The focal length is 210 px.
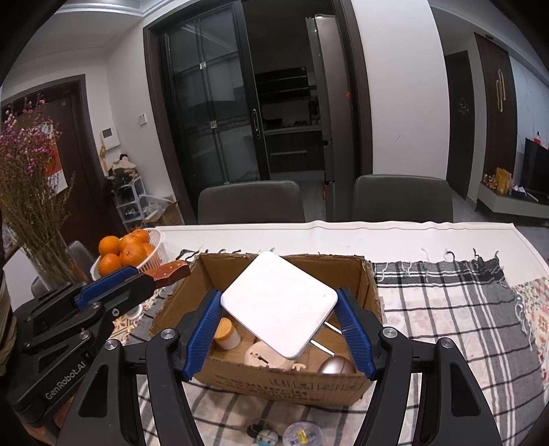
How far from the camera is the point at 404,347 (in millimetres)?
62

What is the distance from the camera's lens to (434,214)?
0.554 m

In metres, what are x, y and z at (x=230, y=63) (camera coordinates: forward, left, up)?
(1.085, 0.332, 1.205)

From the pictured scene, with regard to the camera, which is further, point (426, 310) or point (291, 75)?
point (291, 75)

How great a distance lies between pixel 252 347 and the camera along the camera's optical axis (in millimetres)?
273

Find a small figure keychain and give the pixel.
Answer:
(266, 436)

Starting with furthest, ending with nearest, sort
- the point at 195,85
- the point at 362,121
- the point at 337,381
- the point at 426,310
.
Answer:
1. the point at 195,85
2. the point at 362,121
3. the point at 426,310
4. the point at 337,381

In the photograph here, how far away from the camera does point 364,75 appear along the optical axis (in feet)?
2.975

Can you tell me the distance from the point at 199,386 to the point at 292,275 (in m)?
0.287

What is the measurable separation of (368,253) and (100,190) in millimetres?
2025

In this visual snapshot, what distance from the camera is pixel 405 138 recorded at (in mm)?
1065

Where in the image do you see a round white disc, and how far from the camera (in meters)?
(263, 357), 0.255 meters

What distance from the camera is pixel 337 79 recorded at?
3.731 ft

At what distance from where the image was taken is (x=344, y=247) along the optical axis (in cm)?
50.1

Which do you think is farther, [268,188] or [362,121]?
[362,121]

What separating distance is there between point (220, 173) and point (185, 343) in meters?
1.685

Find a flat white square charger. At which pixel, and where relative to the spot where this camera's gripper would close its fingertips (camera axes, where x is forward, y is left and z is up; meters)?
(278,305), offset (-0.025, 0.001, 0.001)

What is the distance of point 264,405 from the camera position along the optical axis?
0.227 meters

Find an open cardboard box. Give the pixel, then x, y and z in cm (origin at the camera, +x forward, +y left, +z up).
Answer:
(285,381), at (15.2, -0.7, -12.4)

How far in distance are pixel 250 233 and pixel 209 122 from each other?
1213 millimetres

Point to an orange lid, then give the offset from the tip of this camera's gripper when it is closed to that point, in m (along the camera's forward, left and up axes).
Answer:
(226, 331), offset (0.157, 0.076, -0.104)

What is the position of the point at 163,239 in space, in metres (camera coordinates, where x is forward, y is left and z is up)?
(0.525, 0.316, -0.008)
